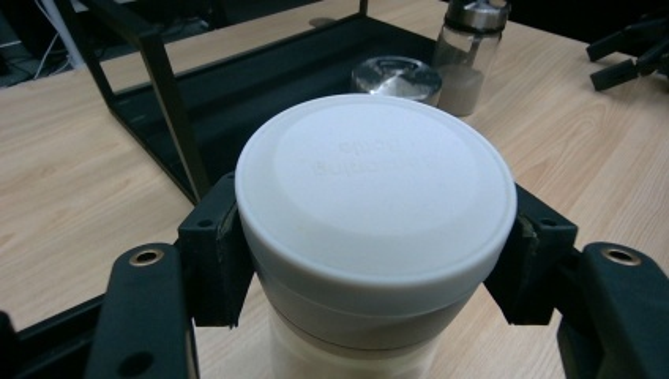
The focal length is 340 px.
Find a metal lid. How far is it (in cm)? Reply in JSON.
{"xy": [480, 16], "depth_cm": 33.2}
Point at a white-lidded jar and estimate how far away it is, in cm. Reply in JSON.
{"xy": [374, 187], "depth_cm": 7.9}
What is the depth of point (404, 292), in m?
0.065
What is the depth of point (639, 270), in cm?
6.6
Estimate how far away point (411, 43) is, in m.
0.521
